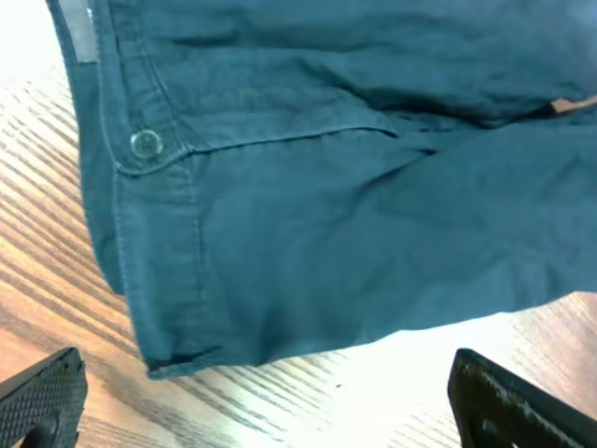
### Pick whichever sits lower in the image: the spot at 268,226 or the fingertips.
In the image, the fingertips appear lower than the spot at 268,226.

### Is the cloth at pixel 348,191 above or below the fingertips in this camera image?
In the camera image, the cloth at pixel 348,191 is above the fingertips.

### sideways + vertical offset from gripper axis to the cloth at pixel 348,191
You'd move 0.053 m right and 0.027 m down.

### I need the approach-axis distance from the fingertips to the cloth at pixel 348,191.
Something like 0.184 m.

